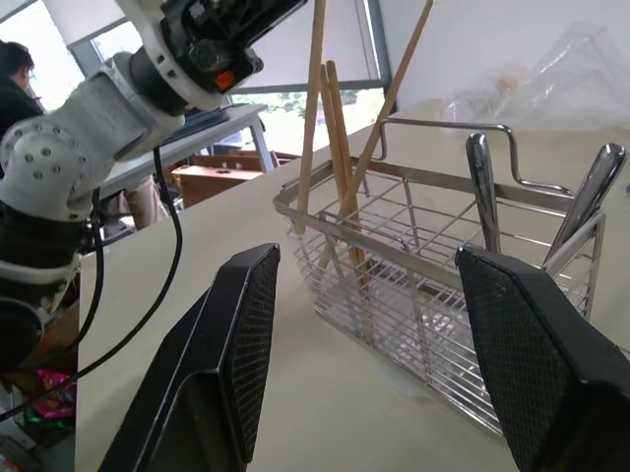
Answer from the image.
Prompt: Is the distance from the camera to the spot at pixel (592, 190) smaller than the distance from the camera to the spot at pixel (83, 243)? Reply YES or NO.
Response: YES

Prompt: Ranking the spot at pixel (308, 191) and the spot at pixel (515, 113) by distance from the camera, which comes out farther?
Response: spot at pixel (515, 113)

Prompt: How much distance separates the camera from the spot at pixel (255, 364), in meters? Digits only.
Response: 0.073

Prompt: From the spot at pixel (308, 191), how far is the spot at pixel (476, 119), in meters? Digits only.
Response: 0.471

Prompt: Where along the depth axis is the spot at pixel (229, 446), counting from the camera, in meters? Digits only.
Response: 0.065

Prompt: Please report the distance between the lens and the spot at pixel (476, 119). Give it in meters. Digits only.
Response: 0.636

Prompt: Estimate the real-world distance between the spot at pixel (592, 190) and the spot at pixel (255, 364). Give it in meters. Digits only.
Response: 0.193

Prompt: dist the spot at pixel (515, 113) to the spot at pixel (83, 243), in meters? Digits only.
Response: 0.573

